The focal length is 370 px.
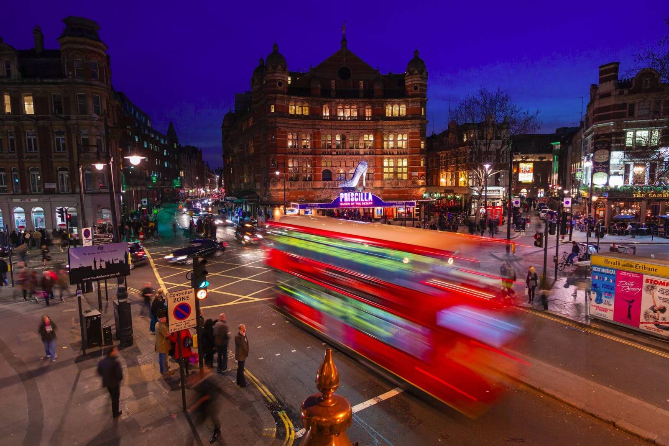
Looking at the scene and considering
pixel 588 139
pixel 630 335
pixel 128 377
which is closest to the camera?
pixel 128 377

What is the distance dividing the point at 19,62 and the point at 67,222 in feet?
82.2

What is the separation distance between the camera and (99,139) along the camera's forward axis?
1438 inches

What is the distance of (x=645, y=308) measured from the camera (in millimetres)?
11734

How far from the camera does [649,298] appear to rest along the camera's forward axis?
38.1 ft

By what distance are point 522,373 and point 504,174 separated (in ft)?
213

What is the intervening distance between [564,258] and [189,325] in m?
21.4

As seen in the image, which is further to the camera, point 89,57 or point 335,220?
point 89,57

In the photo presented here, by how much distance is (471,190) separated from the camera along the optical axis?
2021 inches

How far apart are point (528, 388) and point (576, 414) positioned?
1.20 metres

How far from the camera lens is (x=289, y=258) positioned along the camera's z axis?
12672 millimetres

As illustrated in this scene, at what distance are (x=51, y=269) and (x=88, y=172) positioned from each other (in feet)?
59.9

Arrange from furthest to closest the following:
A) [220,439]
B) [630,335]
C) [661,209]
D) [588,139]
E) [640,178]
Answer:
[588,139] → [661,209] → [640,178] → [630,335] → [220,439]

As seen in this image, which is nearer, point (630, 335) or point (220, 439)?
point (220, 439)

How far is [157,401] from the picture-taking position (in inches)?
327

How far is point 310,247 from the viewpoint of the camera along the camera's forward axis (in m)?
11.5

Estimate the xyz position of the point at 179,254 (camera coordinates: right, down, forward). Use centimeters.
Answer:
(-1038, 209, 2450)

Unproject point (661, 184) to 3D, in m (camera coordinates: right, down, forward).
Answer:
(28.98, -3.43, 32.44)

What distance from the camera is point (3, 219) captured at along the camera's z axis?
118 ft

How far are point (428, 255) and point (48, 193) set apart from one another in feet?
136

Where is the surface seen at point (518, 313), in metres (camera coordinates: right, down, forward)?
(7.14, 3.51, 14.18)

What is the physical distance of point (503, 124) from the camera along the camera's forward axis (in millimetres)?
35531

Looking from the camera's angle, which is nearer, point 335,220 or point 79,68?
point 335,220
